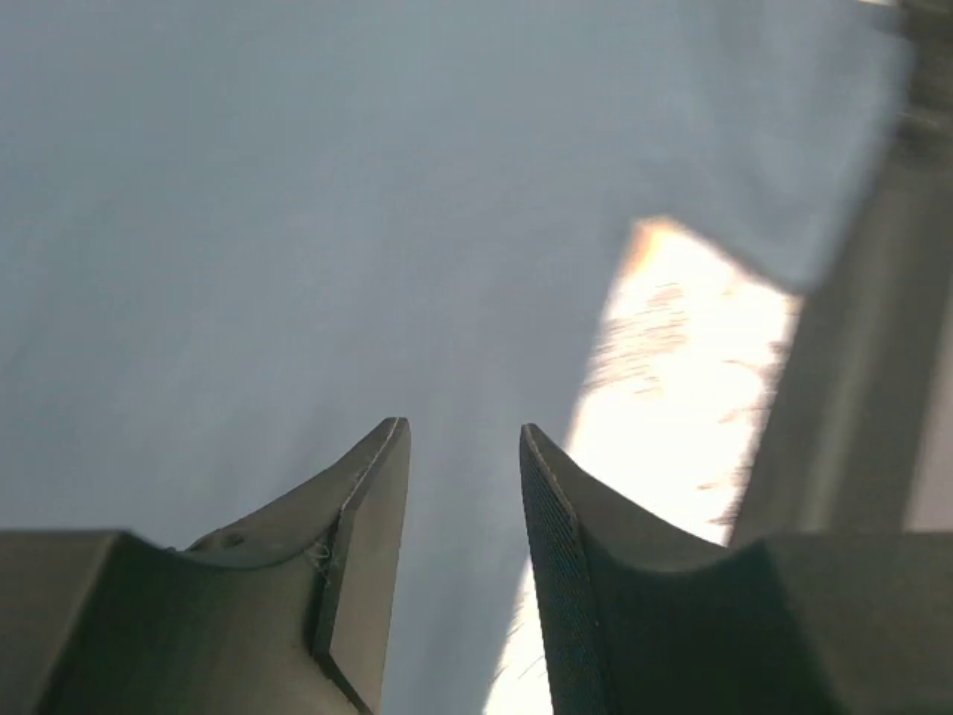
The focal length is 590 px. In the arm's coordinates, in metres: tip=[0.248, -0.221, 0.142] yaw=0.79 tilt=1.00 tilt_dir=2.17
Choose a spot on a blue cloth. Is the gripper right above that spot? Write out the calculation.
Blue cloth: at (295, 222)
Going straight down, the gripper lands at: (384, 426)
Gap right in the image ≈ -0.043 m
Gap up in the image ≈ 0.093 m
Image right, in the arm's axes = (cos(yaw), sin(yaw)) = (cos(0.79), sin(0.79)) = (0.704, 0.710)
Image up, in the arm's axes = (-sin(yaw), cos(yaw)) = (-0.710, 0.704)
Move = gap right × image right + gap up × image up = -0.043 × (0.704, 0.710) + 0.093 × (-0.710, 0.704) = (-0.096, 0.035) m
Goal = tip + move = (0.248, -0.221) + (-0.096, 0.035) = (0.152, -0.186) m
Distance to move = √((-0.096)² + 0.035²) = 0.102 m
Lined up (within 0.02 m)? 0.102 ≥ 0.02, so no
